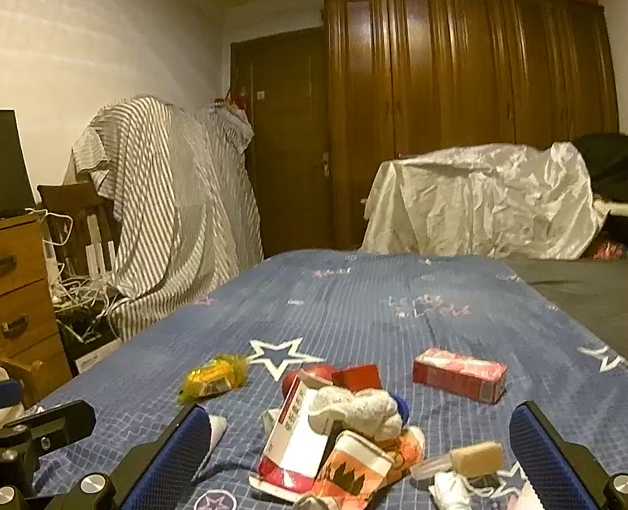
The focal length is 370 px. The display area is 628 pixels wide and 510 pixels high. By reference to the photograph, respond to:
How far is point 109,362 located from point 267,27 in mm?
3150

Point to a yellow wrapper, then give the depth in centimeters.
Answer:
[213,377], 48.8 centimeters

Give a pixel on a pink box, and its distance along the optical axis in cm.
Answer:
(459, 373), 45.9 cm

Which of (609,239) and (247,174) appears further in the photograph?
(247,174)

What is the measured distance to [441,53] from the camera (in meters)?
2.03

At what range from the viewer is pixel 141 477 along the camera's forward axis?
2.99 inches

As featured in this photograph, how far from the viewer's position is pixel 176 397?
0.48 metres

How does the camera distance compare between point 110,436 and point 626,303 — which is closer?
point 110,436

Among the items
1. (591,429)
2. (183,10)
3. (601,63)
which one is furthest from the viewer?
(183,10)

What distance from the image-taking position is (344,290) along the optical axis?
3.246ft

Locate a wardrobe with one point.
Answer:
(469, 111)

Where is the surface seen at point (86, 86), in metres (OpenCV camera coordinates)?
(-1.246, -0.942, 1.581)

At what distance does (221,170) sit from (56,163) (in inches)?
42.11

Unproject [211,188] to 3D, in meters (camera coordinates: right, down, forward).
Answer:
(-0.603, -0.396, 2.101)

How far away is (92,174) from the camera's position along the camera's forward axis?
1619 millimetres

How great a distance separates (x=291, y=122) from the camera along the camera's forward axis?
9.524 ft

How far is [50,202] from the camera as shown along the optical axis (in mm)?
1355

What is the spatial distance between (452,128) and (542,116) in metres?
0.62

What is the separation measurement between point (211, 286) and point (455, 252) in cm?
121.8

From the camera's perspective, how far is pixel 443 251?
1.68m
